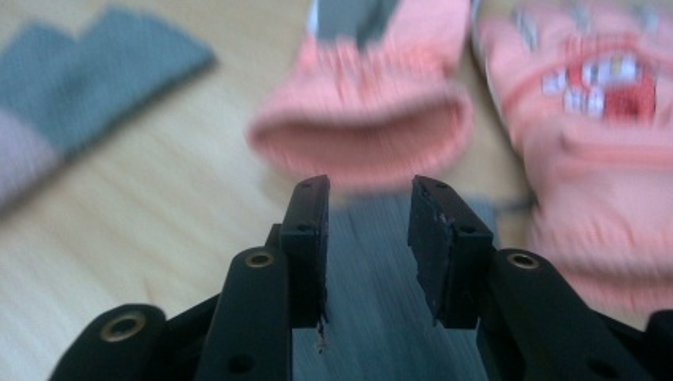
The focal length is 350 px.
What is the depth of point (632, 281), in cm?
14.1
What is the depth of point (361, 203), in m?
0.164
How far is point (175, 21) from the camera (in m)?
0.239
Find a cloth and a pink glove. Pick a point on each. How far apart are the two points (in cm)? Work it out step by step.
Cloth: pixel (386, 345), depth ≈ 13.3 cm
Pink glove: pixel (362, 121), depth ≈ 14.1 cm
Difference in the image plane ≈ 8.9 cm
Depth difference = 14.1 - 13.3 = 0.8 cm
Total distance = √(difference in the image plane² + depth difference²) = √(8.9² + 0.8²) = 8.9 cm
